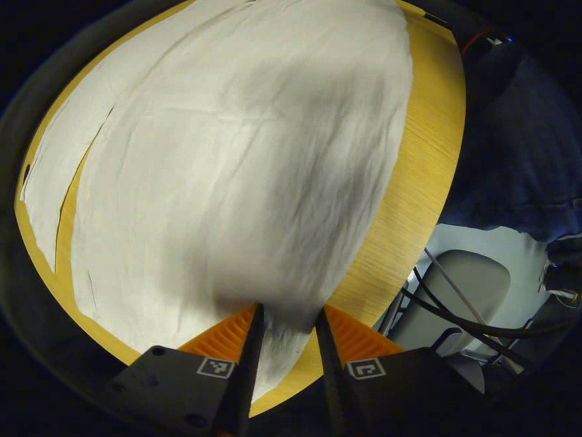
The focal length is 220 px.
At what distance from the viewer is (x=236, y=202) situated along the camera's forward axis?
117 mm

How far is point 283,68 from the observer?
4.44 inches

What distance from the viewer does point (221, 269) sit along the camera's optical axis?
0.120 metres

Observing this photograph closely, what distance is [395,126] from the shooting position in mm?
113

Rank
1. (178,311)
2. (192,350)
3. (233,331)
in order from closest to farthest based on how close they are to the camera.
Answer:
1. (192,350)
2. (233,331)
3. (178,311)

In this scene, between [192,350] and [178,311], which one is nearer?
[192,350]

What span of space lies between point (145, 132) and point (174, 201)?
69mm

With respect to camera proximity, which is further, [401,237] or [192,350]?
[401,237]

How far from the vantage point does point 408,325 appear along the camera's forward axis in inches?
15.75

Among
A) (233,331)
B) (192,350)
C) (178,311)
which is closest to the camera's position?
(192,350)

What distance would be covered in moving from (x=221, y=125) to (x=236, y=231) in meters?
0.075

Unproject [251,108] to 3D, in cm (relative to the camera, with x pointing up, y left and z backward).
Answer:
(7.8, 2.5, -11.4)

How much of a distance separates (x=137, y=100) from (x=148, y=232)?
12.8cm

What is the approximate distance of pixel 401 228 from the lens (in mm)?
117

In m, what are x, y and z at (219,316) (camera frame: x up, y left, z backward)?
(-0.076, 0.048, -0.124)

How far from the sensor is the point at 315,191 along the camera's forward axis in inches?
4.59

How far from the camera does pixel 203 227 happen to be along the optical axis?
4.64 inches

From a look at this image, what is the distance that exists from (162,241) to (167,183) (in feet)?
0.140

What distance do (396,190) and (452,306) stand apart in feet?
1.690

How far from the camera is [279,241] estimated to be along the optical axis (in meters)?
0.118

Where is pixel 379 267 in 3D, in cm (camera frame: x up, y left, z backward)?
(-3.4, -5.5, -11.9)

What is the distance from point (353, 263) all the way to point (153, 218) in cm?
13.0
